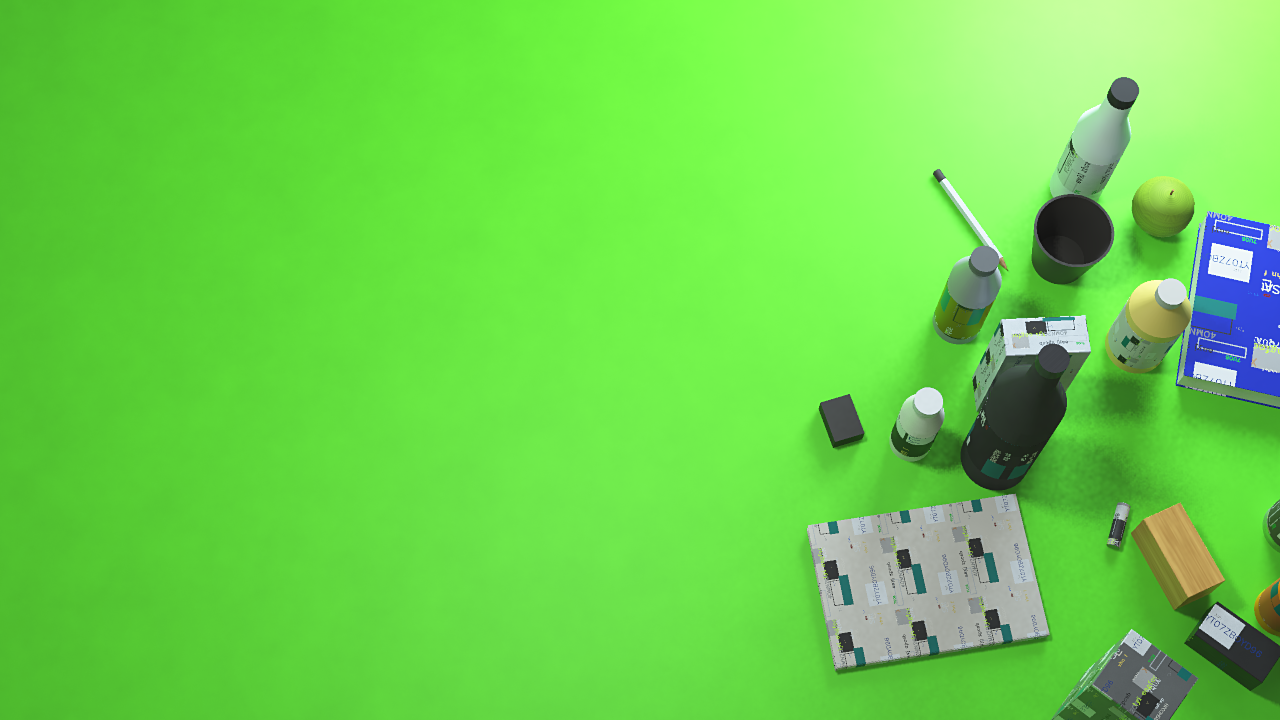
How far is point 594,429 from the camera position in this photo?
213.9 cm

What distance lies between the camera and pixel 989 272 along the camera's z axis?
2.029 m

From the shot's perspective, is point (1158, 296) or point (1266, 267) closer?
point (1158, 296)

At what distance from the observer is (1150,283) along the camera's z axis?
2.087 metres

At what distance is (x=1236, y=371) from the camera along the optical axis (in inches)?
84.30

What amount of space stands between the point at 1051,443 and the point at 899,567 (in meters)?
0.229

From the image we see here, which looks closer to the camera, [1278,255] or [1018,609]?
[1018,609]

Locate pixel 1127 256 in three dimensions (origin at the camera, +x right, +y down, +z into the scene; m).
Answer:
(0.558, -0.119, 2.226)

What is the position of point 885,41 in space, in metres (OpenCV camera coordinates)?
(0.293, -0.381, 2.323)

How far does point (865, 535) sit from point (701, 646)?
0.214 meters

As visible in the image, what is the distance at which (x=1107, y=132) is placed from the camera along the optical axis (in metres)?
2.092

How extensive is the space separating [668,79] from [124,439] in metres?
0.750

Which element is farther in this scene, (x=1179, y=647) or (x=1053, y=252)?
(x=1053, y=252)

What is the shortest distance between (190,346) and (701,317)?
1.875ft

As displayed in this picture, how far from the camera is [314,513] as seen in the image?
209.8 cm

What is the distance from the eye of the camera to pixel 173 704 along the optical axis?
2.021 metres

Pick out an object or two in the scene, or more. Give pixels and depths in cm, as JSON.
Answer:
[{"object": "battery", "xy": [1118, 525], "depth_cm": 209.4}, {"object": "bottle", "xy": [1016, 421], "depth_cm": 194.0}]

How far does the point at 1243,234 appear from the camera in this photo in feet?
7.224
